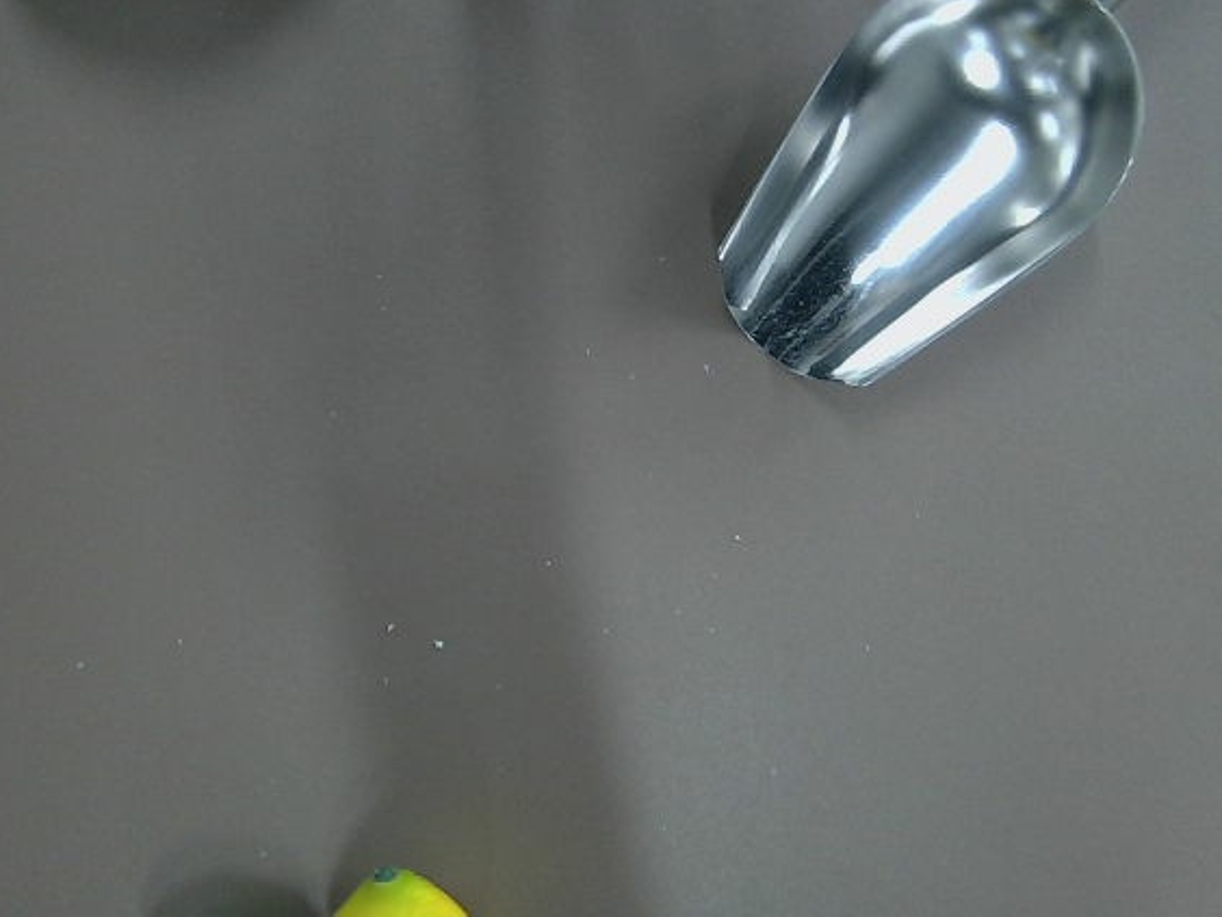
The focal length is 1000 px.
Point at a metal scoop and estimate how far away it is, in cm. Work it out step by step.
Pixel: (969, 135)
Endpoints: (871, 15), (1111, 198)
Size in pixels = √((1111 - 871)² + (198 - 15)²) = 302 px
True size ≈ 9.6 cm
Depth = focal length × true size / size in pixels = 1000 × 9.6 / 302 = 31.8 cm
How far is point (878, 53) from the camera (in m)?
0.327
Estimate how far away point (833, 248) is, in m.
0.341
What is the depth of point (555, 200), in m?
0.368
